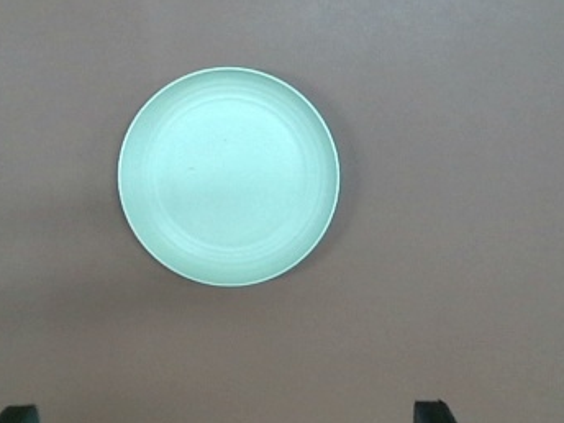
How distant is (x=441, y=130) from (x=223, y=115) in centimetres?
22.3

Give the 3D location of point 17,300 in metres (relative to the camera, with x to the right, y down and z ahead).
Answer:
(-0.288, 0.097, 0.686)

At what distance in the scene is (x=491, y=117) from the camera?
0.65 meters

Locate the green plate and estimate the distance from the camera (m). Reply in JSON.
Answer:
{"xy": [228, 179], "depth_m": 0.654}

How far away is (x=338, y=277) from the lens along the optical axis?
679 mm

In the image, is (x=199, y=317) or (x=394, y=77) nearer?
(x=394, y=77)

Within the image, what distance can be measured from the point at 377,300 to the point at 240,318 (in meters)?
0.15

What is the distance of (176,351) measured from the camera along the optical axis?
27.40 inches

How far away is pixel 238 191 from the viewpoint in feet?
2.15

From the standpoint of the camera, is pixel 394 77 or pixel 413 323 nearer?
pixel 394 77

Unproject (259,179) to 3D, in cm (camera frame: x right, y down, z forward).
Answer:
(-2.3, -3.3, 65.3)

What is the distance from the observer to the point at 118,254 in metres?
0.68

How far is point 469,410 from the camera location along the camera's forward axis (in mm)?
708

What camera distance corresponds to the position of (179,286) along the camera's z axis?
682 mm

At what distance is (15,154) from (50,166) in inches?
1.50

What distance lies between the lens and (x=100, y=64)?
2.089 feet

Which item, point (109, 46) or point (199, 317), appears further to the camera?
point (199, 317)

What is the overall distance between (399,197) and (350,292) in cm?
11.4
